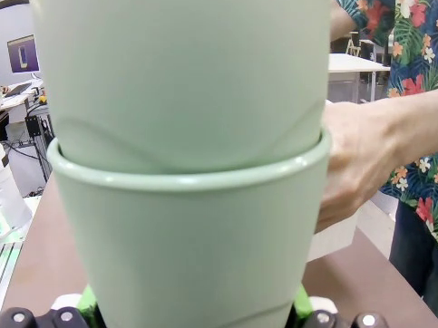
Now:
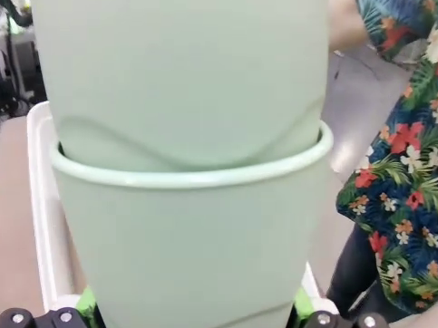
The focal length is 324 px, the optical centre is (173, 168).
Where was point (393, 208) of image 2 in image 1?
[428, 166]
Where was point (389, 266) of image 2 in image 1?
out of view
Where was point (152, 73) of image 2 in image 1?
out of view
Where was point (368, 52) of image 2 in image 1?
hidden
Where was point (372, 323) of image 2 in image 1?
on the gripper
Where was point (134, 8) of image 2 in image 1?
out of view
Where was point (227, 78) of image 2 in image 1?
out of view
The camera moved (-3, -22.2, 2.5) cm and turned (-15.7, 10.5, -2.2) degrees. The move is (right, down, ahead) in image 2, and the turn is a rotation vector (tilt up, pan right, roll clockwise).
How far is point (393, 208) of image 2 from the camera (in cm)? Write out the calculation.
Match in image 1: (428, 166)
Lens distortion: too large to triangulate
Estimated depth ≈ 53.9 cm
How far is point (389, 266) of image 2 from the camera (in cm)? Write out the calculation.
Match in image 1: out of view, so can't triangulate
Estimated depth ≈ 55.8 cm
